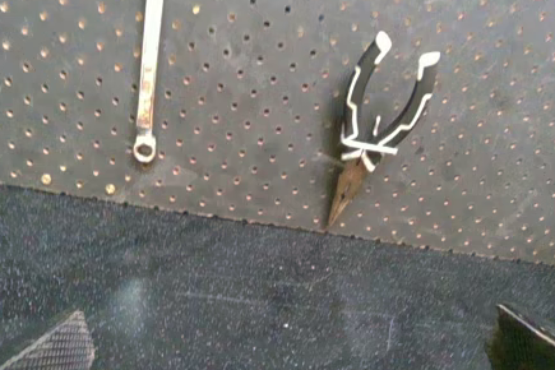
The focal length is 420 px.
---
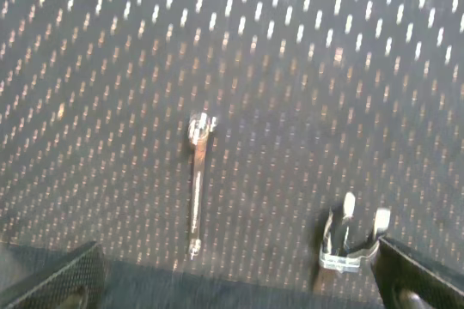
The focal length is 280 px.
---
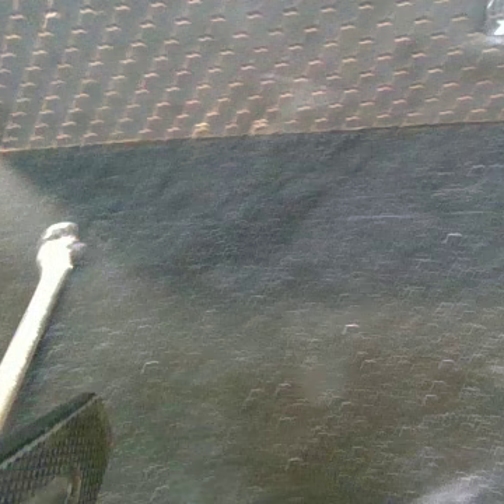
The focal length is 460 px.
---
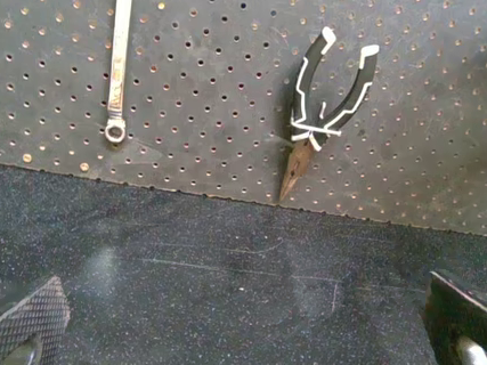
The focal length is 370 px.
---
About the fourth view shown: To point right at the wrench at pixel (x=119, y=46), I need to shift 11.2 centimeters left and 2.2 centimeters up.
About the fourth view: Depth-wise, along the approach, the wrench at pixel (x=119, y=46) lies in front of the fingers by 23.9 centimeters.
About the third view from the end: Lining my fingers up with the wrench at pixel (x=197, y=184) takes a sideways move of 5.3 centimeters left.
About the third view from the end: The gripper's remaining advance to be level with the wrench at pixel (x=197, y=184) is 19.3 centimeters.
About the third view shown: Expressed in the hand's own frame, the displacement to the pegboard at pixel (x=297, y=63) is 3.4 centimeters left, 4.9 centimeters up and 29.9 centimeters forward.
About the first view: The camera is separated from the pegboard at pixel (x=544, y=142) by 36.1 centimeters.
